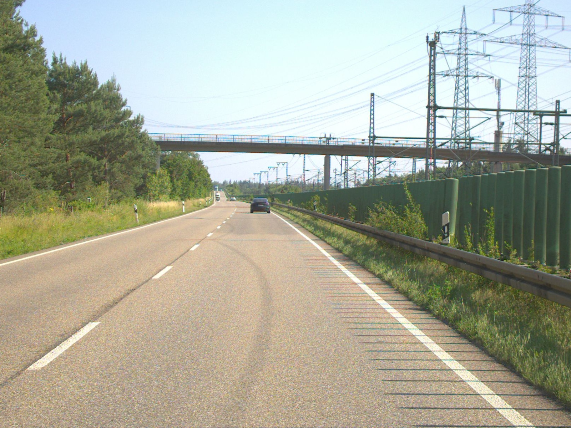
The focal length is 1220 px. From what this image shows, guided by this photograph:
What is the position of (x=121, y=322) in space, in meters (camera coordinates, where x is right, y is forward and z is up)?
(-1.98, 14.74, -1.30)

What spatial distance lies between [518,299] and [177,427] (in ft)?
30.3

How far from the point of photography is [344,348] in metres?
12.5

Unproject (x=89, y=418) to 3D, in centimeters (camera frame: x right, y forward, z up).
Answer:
(-135, 842, -140)

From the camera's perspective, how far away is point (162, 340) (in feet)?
42.7

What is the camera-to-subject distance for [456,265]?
73.8 feet

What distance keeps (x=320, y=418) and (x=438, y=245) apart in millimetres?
14961

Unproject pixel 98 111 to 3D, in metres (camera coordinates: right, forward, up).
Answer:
(-12.10, 79.01, 6.57)

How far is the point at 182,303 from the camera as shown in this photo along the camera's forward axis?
17.3 metres

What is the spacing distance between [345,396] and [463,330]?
5.02 m

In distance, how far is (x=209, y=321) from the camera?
49.4 ft

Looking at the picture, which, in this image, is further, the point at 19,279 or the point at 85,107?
the point at 85,107

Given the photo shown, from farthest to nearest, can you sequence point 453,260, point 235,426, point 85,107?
point 85,107, point 453,260, point 235,426

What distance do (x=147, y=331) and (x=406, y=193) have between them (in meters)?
18.6

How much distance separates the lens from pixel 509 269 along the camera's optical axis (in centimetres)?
1619

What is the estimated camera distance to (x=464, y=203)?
2327 cm

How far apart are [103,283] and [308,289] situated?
386 centimetres

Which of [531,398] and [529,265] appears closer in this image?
[531,398]

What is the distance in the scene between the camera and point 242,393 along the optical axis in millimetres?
9495

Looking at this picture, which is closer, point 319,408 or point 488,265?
point 319,408

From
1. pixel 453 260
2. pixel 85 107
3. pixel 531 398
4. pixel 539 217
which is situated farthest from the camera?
pixel 85 107

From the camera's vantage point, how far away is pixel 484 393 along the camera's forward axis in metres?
9.71

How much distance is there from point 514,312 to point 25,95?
120 ft
